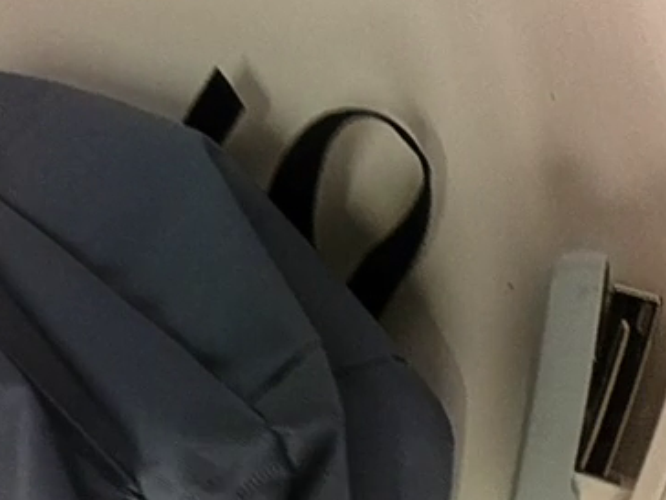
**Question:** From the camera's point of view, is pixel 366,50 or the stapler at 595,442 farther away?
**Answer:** pixel 366,50

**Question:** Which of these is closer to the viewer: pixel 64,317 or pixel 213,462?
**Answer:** pixel 213,462

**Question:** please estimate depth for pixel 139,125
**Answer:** 0.193 metres

